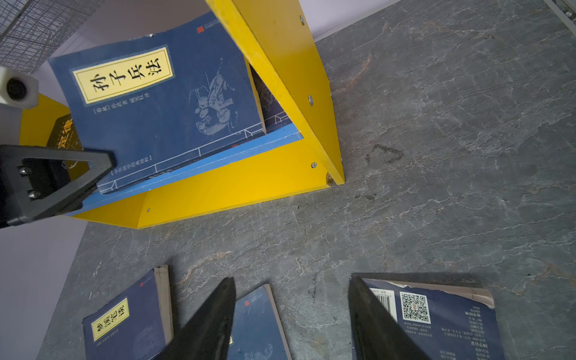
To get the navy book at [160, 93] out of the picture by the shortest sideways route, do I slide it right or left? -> left
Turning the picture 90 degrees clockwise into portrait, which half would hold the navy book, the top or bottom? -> top
